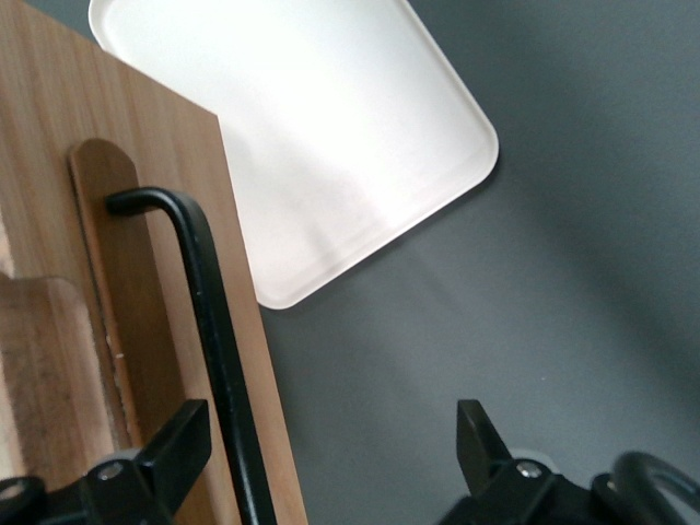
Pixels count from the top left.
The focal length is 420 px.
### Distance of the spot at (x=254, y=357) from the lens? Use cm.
About 23.7 cm

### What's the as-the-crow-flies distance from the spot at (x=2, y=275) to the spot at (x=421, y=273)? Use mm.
About 320 mm

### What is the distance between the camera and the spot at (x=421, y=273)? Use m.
About 0.392 m

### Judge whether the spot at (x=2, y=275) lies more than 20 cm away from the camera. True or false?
False

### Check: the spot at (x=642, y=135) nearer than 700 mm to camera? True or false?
True

